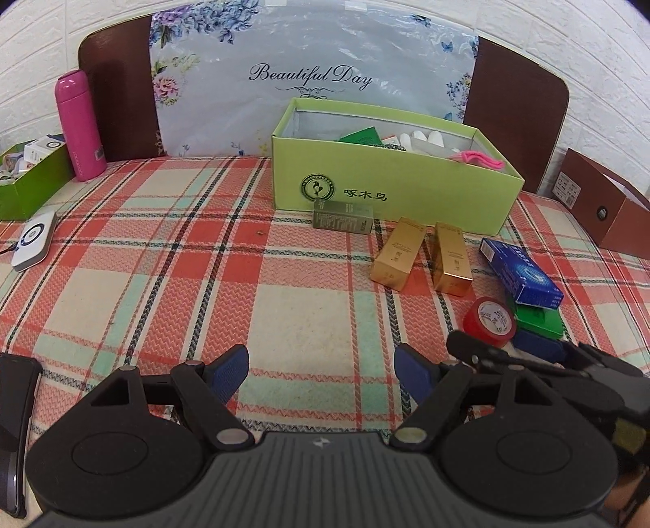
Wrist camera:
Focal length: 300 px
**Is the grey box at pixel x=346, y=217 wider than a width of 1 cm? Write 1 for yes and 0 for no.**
1

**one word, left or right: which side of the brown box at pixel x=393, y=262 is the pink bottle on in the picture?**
left

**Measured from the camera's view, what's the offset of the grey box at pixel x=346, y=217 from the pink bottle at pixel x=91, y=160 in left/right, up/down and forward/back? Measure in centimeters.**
right: 40.9 cm, down: 13.5 cm, back: 7.6 cm

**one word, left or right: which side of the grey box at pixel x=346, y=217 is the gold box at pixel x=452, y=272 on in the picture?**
right

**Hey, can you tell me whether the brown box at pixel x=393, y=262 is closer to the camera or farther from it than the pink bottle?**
closer

